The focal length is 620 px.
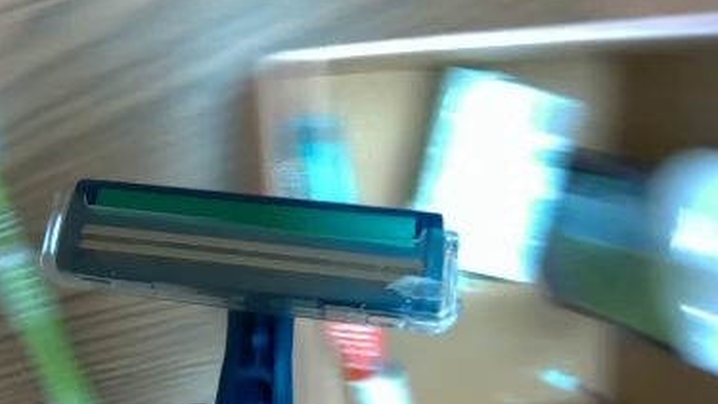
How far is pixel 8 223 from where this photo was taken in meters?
0.249

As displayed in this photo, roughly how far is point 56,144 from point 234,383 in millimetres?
210

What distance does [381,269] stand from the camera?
0.082m

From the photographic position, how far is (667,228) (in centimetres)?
24.4

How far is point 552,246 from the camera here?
29.8 centimetres

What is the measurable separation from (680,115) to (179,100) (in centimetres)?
22.0

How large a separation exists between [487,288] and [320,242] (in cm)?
25.6

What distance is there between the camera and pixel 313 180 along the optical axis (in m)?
0.284

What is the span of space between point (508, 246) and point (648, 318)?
6.1cm

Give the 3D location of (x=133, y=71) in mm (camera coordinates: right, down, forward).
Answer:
(-97, -56, 258)

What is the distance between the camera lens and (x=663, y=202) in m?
0.248

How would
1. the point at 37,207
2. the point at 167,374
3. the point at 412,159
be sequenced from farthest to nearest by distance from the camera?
1. the point at 412,159
2. the point at 167,374
3. the point at 37,207

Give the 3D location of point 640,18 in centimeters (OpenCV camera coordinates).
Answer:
(13.7, -9.1, 33.3)

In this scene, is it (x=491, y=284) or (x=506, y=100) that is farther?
(x=491, y=284)

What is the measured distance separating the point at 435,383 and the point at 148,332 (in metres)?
0.148

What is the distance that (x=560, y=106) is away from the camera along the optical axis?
0.291m

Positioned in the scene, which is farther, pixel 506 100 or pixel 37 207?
pixel 506 100

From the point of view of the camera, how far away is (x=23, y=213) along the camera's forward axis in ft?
0.823

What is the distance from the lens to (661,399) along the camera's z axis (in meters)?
0.321

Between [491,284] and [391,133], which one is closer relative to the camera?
[391,133]

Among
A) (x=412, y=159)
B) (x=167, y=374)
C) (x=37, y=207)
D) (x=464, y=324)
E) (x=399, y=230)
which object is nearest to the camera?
(x=399, y=230)

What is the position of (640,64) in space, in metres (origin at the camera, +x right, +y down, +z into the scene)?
(0.131, -0.065, 0.317)
